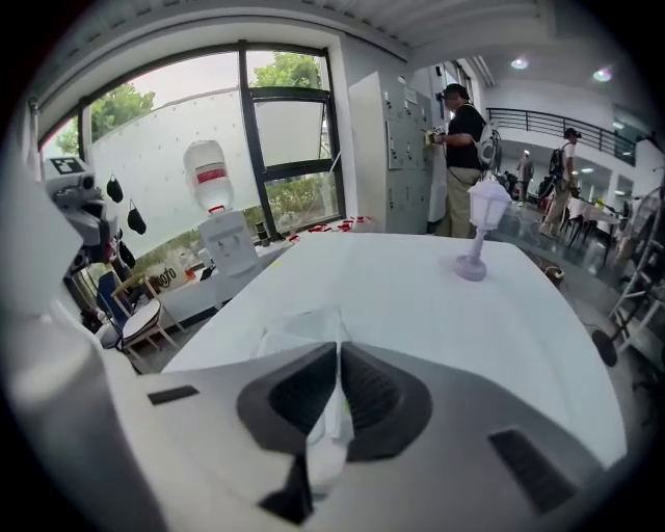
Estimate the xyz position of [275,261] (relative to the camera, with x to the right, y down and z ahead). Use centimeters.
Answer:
(-17.1, -0.6, 41.0)

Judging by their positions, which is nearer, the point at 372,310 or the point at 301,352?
the point at 301,352

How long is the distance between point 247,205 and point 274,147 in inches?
26.13

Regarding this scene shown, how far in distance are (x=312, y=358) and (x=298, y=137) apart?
1.989m

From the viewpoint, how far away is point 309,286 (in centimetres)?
30.1

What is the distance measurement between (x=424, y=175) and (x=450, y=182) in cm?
34.0

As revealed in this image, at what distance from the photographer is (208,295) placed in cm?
115.2

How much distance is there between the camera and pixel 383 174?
4.096 ft

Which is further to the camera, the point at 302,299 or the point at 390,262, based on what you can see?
the point at 390,262

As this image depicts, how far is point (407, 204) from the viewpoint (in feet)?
5.043

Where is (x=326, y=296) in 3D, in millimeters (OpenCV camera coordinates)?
(-20, 59, 272)

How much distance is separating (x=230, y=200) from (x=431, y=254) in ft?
3.874

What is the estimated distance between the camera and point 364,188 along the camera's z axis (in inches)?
60.29

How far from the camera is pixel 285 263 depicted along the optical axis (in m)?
0.392

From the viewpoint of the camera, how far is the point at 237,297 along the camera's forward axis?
28.9cm

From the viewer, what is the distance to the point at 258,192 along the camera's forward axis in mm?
1332
